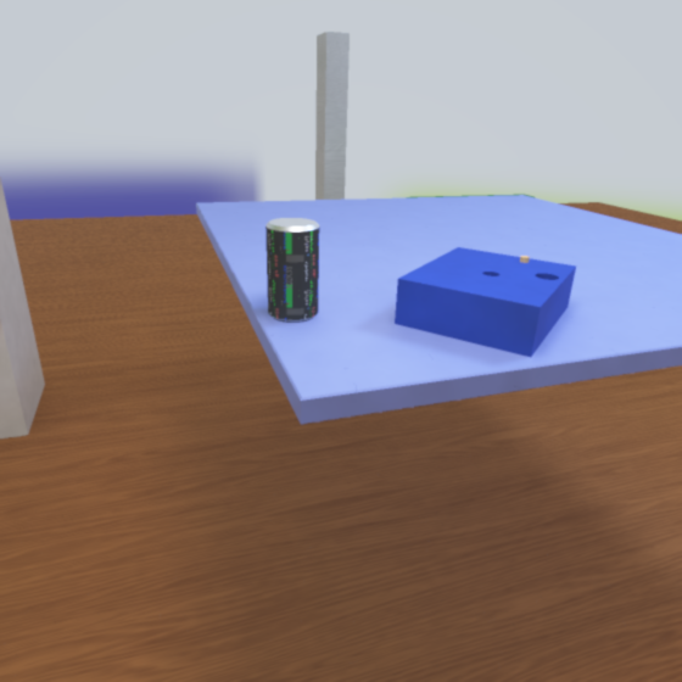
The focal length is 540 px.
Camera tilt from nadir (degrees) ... 66 degrees
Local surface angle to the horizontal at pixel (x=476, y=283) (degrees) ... 0 degrees
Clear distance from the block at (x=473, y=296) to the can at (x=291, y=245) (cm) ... 10.1 cm
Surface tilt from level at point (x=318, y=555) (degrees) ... 0 degrees
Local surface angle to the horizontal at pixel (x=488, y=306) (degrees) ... 90 degrees
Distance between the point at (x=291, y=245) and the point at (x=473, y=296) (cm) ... 22.2 cm
